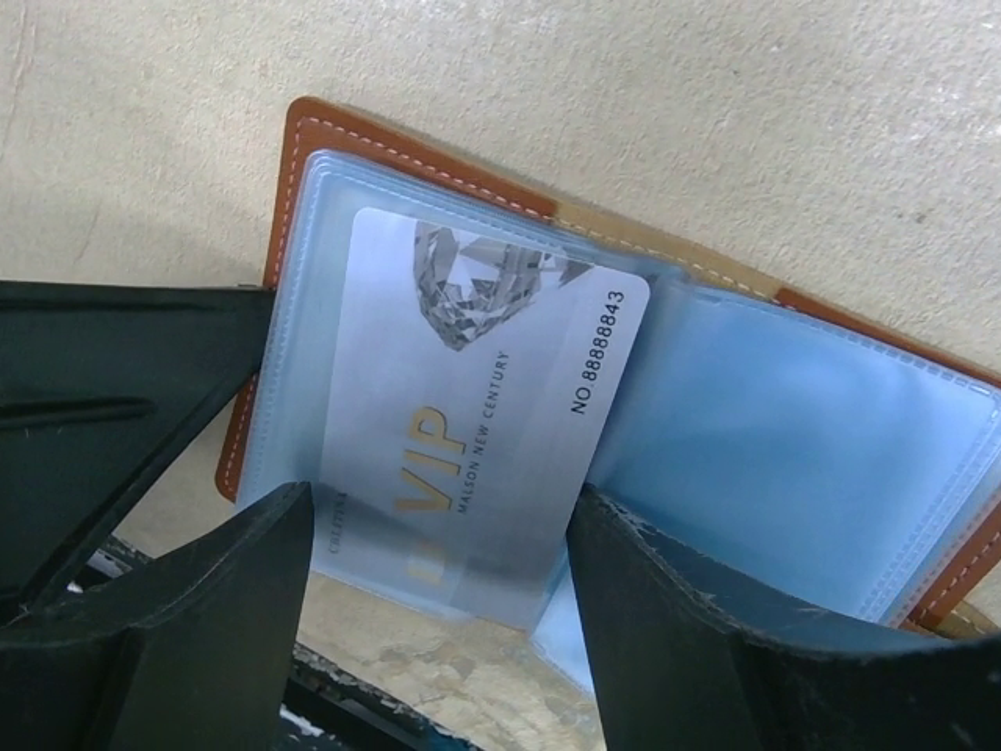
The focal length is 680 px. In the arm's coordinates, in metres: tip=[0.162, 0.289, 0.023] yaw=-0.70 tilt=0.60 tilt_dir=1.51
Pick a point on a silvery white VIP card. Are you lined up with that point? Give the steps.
Silvery white VIP card: at (488, 327)
Going straight down, the gripper lands at: (435, 505)
Gap right in the picture ≈ 0.012 m
Gap up in the picture ≈ 0.042 m
Picture right, in the arm's axes = (cos(yaw), sin(yaw)) = (cos(-0.70), sin(-0.70)) = (0.765, -0.644)
Picture up, in the arm's axes = (-sin(yaw), cos(yaw)) = (0.644, 0.765)
Move = gap right × picture right + gap up × picture up = 0.012 × (0.765, -0.644) + 0.042 × (0.644, 0.765) = (0.036, 0.024) m
New position = tip + move = (0.162, 0.289) + (0.036, 0.024) = (0.198, 0.313) m
Distance to move = √(0.036² + 0.024²) = 0.043 m
Lined up (within 0.02 m)? 0.043 ≥ 0.02, so no
